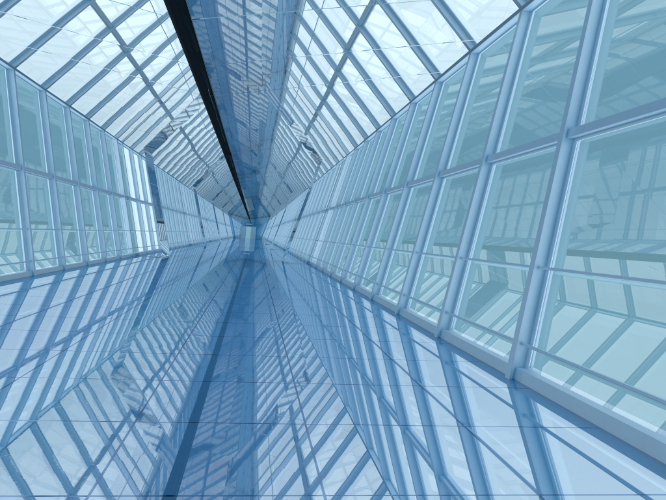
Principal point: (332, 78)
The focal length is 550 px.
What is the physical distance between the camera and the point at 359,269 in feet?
41.1

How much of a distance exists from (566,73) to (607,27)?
7041 mm

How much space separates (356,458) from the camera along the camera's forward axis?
2.89 metres

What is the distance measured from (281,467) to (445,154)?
7.06m

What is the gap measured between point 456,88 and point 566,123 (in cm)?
2862

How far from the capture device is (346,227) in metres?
16.7

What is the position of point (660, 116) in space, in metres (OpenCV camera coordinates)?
(2.56, 0.30, 4.30)

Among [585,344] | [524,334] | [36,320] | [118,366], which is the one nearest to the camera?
[118,366]

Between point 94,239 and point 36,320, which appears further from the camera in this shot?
point 94,239

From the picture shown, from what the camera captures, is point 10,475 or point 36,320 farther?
point 36,320

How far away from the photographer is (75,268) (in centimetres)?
1405

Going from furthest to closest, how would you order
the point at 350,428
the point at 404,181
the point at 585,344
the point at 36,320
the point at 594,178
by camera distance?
the point at 594,178 > the point at 585,344 > the point at 404,181 > the point at 36,320 > the point at 350,428

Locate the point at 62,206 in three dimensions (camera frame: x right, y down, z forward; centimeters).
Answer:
(-1419, 669, 2885)

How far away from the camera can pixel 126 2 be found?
21.5ft

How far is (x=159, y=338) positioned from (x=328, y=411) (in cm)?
282

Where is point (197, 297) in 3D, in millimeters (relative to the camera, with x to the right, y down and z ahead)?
(-2322, 3745, 9427)

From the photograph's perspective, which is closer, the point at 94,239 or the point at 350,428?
the point at 350,428

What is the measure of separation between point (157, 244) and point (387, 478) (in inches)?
829

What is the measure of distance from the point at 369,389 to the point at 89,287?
25.0ft

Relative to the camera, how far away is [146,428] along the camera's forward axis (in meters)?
3.16

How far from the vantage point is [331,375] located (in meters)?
4.57

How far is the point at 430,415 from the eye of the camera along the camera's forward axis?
12.0 feet

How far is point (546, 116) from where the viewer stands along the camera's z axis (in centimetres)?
3724
